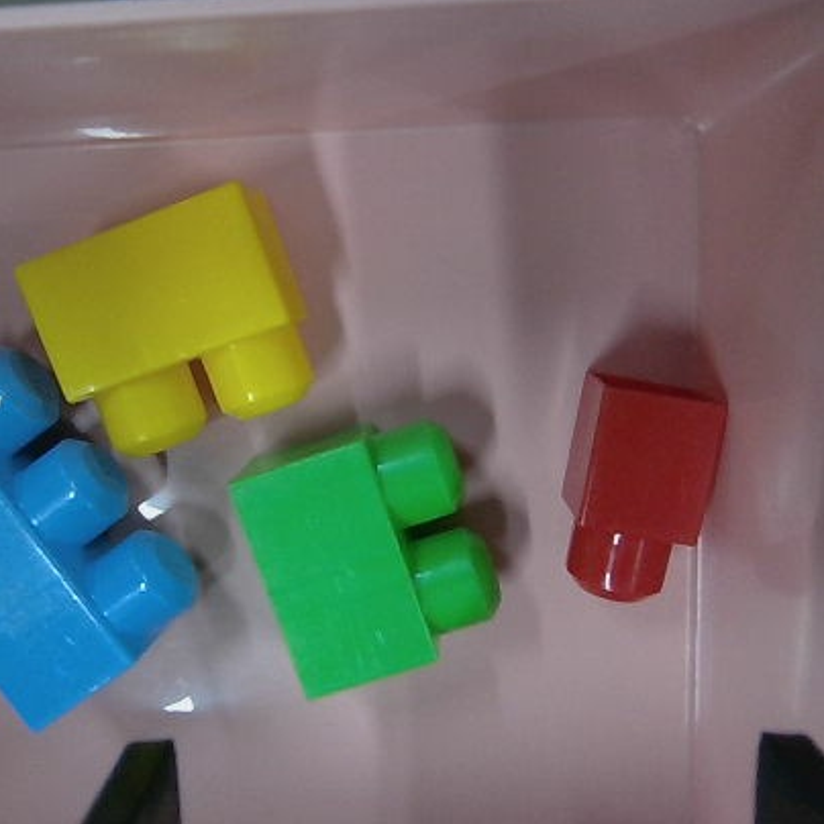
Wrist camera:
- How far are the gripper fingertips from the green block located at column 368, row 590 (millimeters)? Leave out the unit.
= 91
